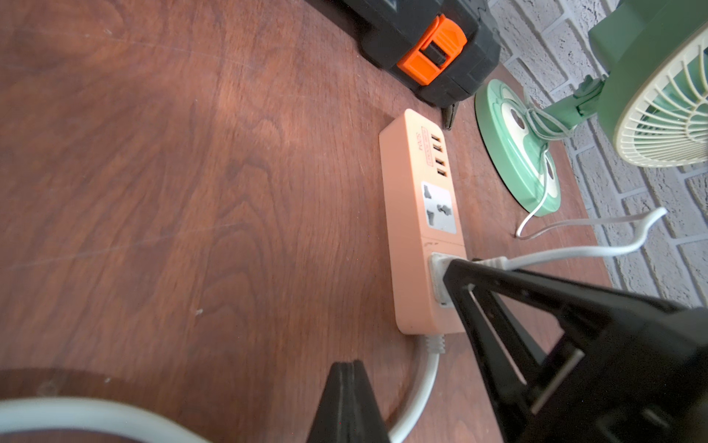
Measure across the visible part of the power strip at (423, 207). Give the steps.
Actual size ~ 15.0 cm
Edges: (414, 111), (435, 333)
Apparent size = sqrt((435 - 414)**2 + (333 - 111)**2) = 223 px
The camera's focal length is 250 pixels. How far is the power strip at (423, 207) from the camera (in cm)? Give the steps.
Depth = focal length * actual size / apparent size = 250 * 15.0 / 223 = 16.8 cm
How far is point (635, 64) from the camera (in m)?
0.23
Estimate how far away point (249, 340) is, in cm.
11.2
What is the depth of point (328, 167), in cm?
16.6
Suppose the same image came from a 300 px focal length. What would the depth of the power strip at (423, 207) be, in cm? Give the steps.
Depth = focal length * actual size / apparent size = 300 * 15.0 / 223 = 20.2 cm
